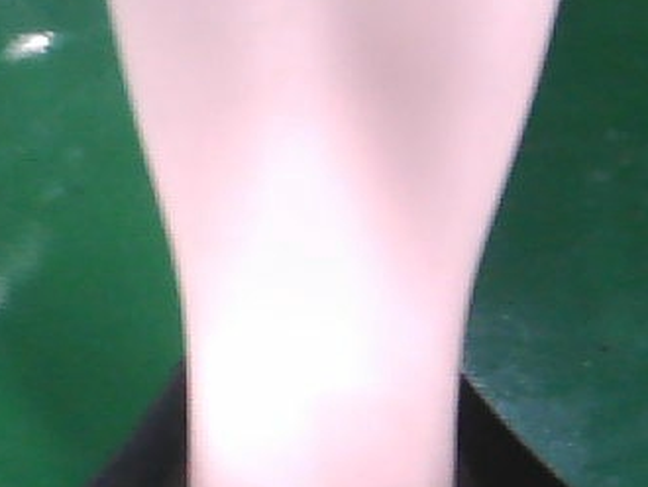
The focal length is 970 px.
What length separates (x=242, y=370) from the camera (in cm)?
8.9

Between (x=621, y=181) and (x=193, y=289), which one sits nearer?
(x=193, y=289)

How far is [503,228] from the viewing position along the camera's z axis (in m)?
0.15

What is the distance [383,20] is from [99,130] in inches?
2.82

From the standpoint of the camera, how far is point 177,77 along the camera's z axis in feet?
0.29

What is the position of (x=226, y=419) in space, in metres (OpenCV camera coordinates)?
(-0.009, 0.016, 0.089)

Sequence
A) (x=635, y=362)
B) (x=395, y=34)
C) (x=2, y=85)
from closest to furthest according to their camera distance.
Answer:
(x=395, y=34) < (x=2, y=85) < (x=635, y=362)

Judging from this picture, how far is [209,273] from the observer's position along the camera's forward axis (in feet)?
0.29

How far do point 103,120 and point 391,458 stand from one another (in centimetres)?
7.5

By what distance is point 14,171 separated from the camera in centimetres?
14.5

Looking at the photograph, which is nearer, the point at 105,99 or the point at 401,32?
the point at 401,32

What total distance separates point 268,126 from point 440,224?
1.8 centimetres

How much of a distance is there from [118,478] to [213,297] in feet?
0.07

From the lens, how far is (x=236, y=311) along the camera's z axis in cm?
8.9

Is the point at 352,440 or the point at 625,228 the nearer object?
the point at 352,440

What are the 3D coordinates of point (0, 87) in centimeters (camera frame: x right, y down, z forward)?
(-4.7, -2.3, 13.9)

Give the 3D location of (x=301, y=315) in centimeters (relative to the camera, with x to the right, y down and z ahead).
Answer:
(-0.2, 0.6, 8.8)

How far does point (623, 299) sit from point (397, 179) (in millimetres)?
81

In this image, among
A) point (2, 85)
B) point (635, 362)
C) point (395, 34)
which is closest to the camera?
point (395, 34)

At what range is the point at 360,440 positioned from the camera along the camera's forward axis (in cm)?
8.8

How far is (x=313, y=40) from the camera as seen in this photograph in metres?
0.08

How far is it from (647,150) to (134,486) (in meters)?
0.09

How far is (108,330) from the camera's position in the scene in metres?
0.16
